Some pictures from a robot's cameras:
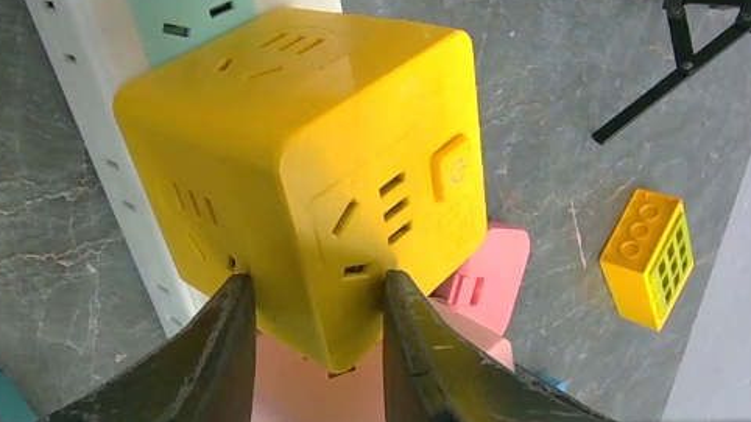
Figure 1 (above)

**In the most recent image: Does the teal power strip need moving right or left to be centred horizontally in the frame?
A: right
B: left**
A: right

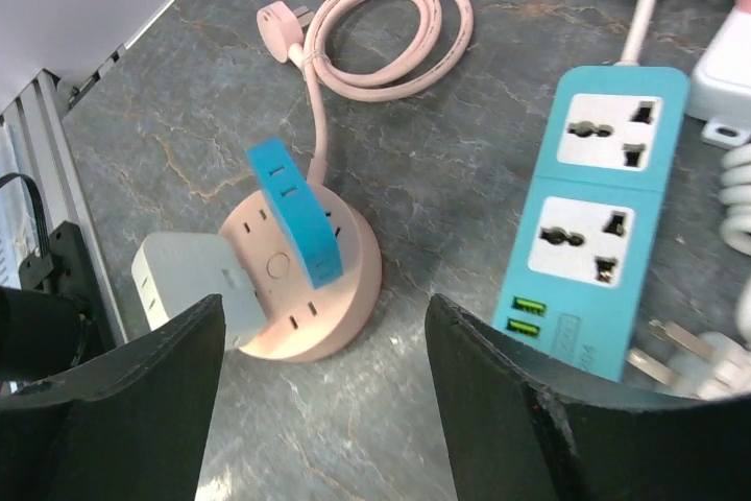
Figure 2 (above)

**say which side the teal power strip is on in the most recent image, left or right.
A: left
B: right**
B: right

